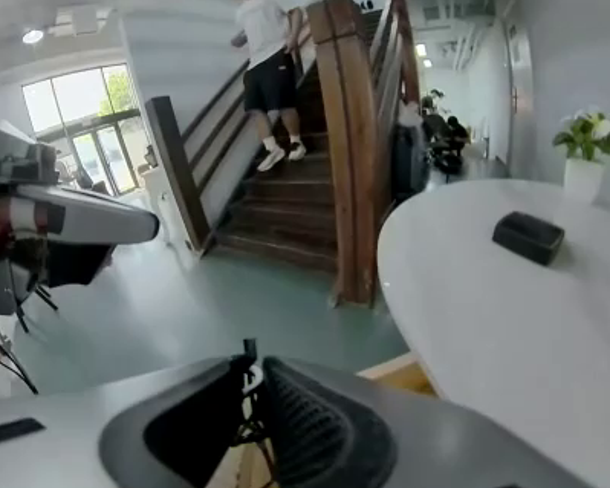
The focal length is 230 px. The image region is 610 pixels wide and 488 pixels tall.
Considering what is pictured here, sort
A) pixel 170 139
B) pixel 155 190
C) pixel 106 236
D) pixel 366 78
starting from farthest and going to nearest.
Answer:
pixel 155 190 → pixel 170 139 → pixel 366 78 → pixel 106 236

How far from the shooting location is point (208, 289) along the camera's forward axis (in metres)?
1.460

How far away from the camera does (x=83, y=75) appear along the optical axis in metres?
3.426

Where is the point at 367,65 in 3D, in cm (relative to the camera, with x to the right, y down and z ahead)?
(23.3, -59.5, 66.8)

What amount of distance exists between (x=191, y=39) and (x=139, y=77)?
2.156 feet

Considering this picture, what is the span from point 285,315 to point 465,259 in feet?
3.583

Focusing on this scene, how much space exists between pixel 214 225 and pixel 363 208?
1446mm

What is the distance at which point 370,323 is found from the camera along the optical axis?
1.101m

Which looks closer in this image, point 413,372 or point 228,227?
point 413,372

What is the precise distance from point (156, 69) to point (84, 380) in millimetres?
2180

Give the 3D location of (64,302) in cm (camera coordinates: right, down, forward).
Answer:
(-221.0, 56.7, 141.0)

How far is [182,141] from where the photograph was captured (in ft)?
4.871

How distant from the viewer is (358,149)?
0.804 m

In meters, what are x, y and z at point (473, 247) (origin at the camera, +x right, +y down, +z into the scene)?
(0.178, 0.003, 0.226)

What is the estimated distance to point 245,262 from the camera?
5.532ft

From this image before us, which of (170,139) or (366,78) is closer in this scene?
(366,78)

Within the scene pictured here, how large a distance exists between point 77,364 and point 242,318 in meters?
1.130

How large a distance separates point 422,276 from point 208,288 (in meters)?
1.504

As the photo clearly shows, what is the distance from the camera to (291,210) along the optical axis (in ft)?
5.415

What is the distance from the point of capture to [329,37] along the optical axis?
0.628 m

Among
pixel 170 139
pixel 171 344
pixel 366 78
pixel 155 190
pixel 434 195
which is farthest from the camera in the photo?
pixel 155 190

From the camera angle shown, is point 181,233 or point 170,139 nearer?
point 170,139

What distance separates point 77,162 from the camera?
389.1 centimetres
